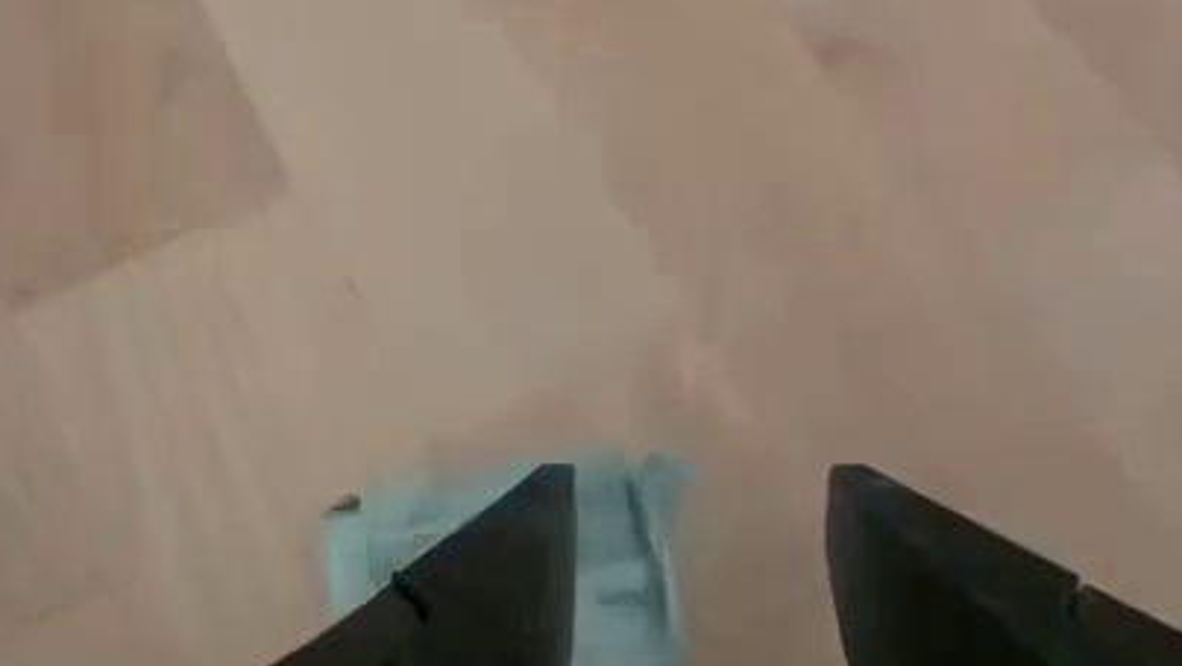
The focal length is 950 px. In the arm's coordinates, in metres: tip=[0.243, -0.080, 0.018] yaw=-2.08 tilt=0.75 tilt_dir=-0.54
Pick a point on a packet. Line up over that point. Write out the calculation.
Packet: at (623, 582)
Spot straight below the gripper: (665, 553)
Error right in the picture ≈ -0.007 m
Error up in the picture ≈ -0.004 m
Picture right, in the arm's axes = (cos(yaw), sin(yaw)) = (cos(-2.08), sin(-2.08)) = (-0.487, -0.873)
Picture up, in the arm's axes = (-sin(yaw), cos(yaw)) = (0.873, -0.487)
Move = error right × picture right + error up × picture up = -0.007 × (-0.487, -0.873) + (-0.004) × (0.873, -0.487) = (0.000, 0.008) m
New position = tip + move = (0.243, -0.080) + (0.000, 0.008) = (0.243, -0.072) m
Distance to move = √(0.000² + 0.008²) = 0.008 m
Lined up before moving (within 0.02 m)? 0.008 < 0.02, so yes
